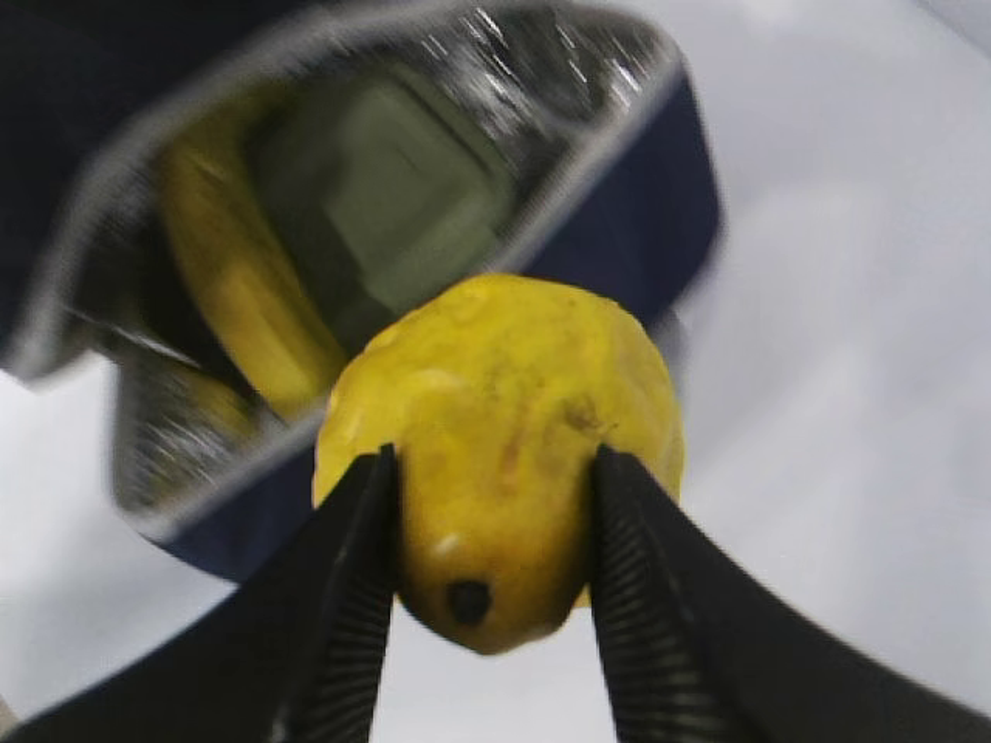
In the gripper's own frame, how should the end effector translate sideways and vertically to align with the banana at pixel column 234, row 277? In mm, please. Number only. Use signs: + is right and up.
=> (-98, -28)
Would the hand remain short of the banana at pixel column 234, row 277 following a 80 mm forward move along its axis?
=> Yes.
